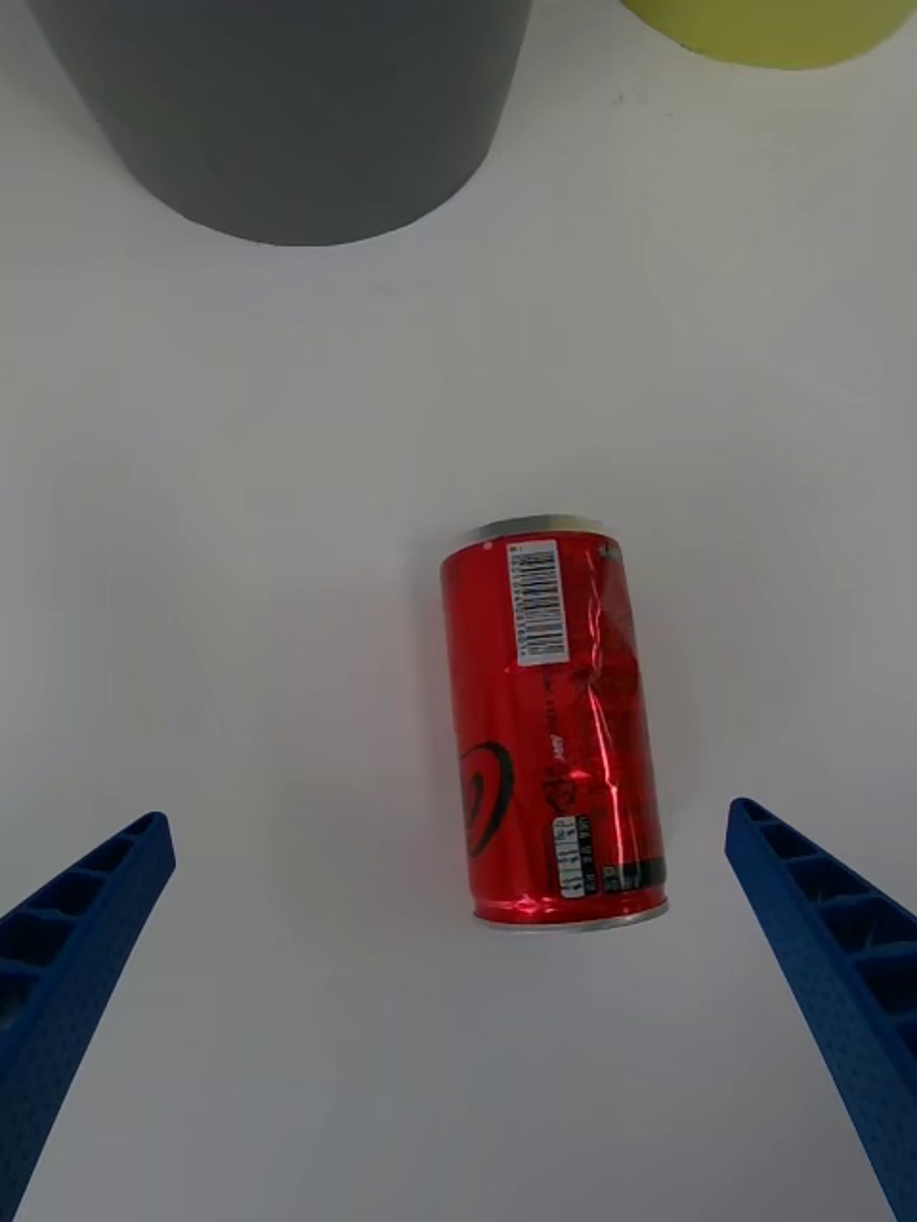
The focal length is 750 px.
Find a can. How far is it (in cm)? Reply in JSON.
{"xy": [556, 722], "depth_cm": 18.8}
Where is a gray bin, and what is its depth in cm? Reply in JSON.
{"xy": [285, 107], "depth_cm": 21.3}
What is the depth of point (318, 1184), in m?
0.200
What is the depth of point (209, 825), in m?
0.220
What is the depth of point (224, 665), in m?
0.233
